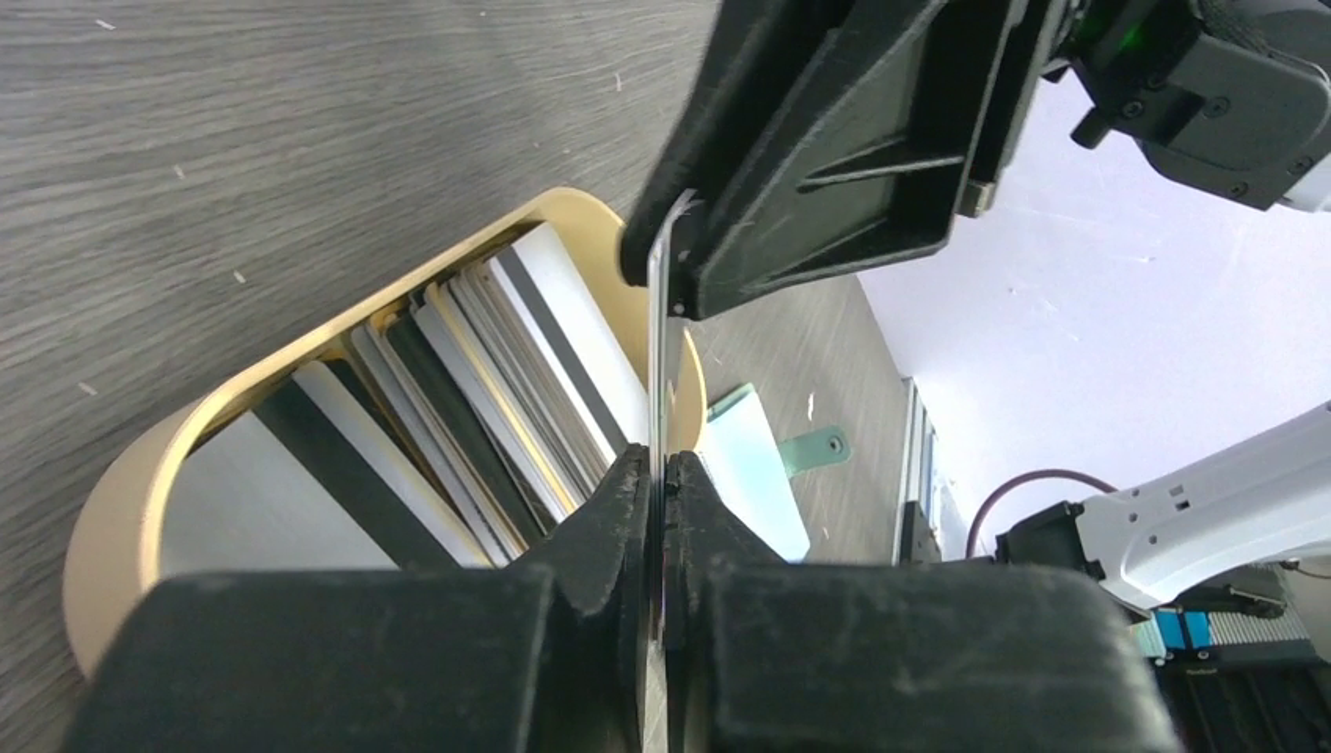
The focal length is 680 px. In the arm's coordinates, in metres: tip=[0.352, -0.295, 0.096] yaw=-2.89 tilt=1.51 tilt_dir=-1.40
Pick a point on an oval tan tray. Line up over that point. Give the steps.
Oval tan tray: pixel (113, 568)
Where the gripper would land: (460, 528)
Gap right in the picture ≈ -0.075 m
Gap up in the picture ≈ -0.036 m
Picture right, in the arm's axes = (cos(yaw), sin(yaw)) = (cos(-2.89), sin(-2.89)) = (-0.969, -0.249)
Picture up, in the arm's axes = (-sin(yaw), cos(yaw)) = (0.249, -0.969)
Move = gap right × picture right + gap up × picture up = -0.075 × (-0.969, -0.249) + (-0.036) × (0.249, -0.969) = (0.064, 0.054) m
Goal = tip + move = (0.352, -0.295) + (0.064, 0.054) = (0.416, -0.241) m
Length of the move = √(0.064² + 0.054²) = 0.084 m
Already lined up (within 0.02 m)? 0.084 ≥ 0.02, so no
